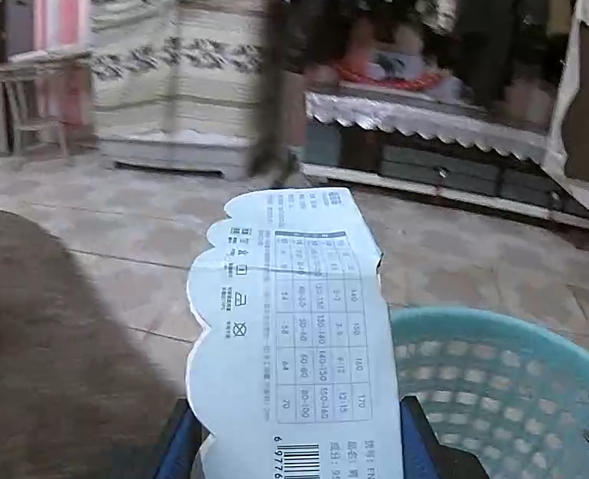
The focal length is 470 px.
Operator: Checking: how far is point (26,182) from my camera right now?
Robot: It's about 192.4 cm away.
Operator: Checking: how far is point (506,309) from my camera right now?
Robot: It's about 127.6 cm away.
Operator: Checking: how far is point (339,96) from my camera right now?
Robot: It's about 188.4 cm away.
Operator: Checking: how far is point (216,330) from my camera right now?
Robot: It's about 11.2 cm away.
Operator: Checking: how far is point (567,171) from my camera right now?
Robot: It's about 152.4 cm away.
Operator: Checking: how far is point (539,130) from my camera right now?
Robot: It's about 185.3 cm away.
